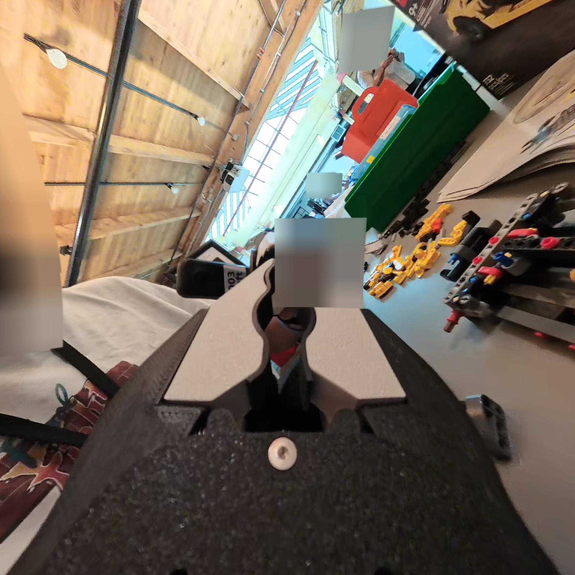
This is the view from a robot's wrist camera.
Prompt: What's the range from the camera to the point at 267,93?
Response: Approximately 461.0 centimetres

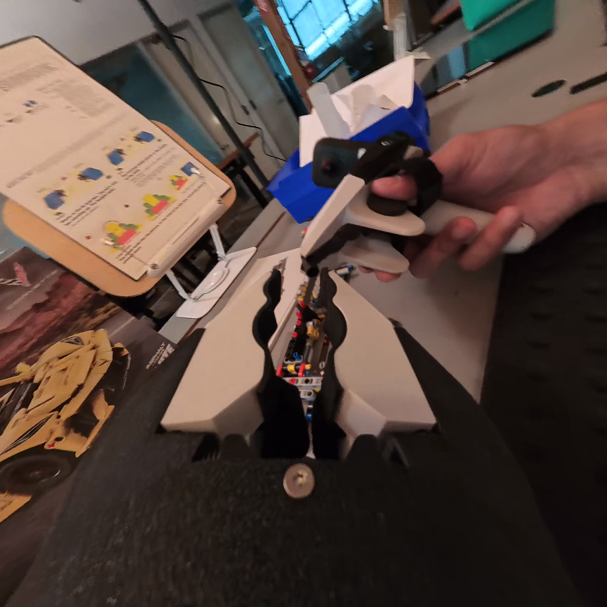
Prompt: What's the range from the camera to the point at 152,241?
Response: Approximately 47.1 centimetres

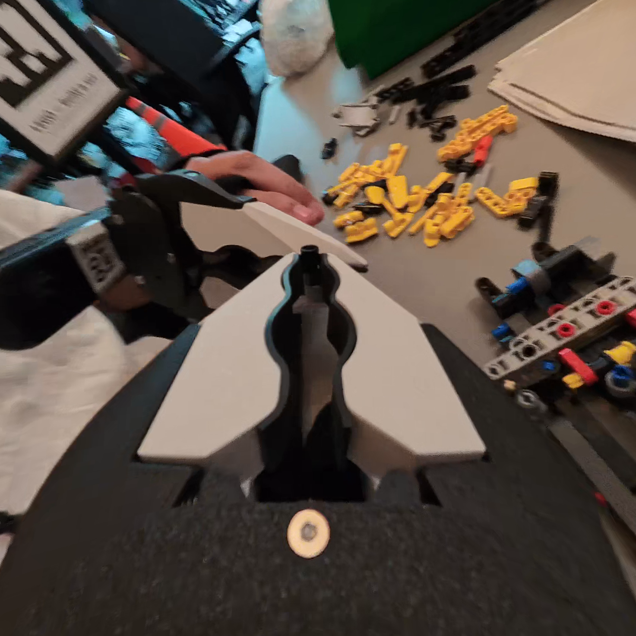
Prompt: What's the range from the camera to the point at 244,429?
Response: Approximately 6.9 centimetres

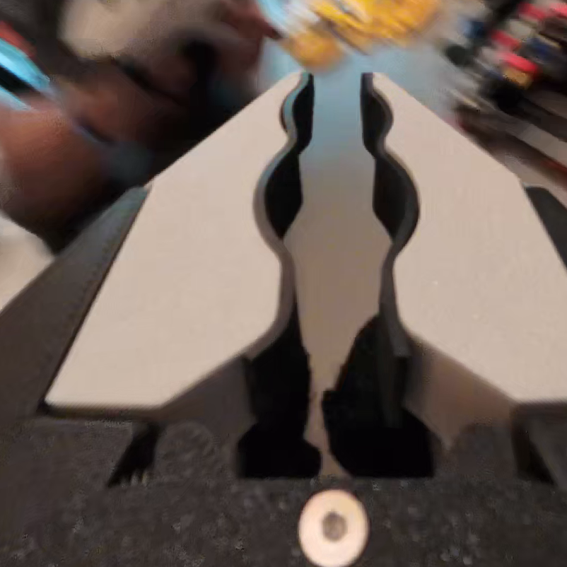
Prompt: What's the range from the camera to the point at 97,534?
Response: Approximately 5.9 centimetres

